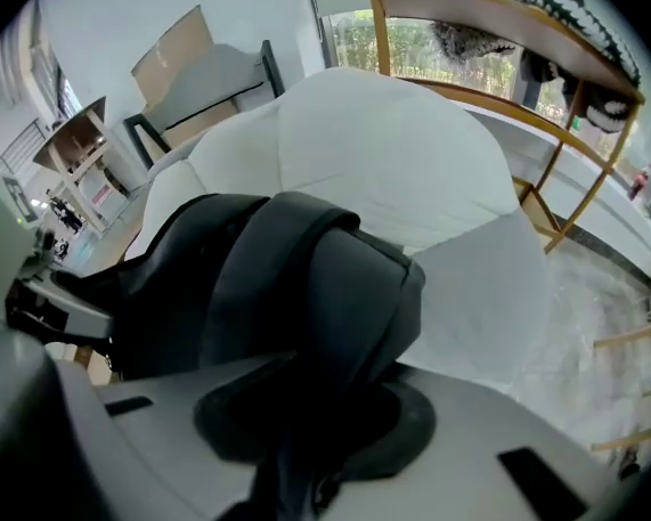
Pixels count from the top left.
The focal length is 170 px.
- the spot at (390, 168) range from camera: 27 cm.
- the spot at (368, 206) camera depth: 32 cm.
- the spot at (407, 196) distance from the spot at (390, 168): 6 cm.
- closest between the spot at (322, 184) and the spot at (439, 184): The spot at (439, 184).
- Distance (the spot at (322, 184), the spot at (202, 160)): 29 cm.
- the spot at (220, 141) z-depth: 30 cm.
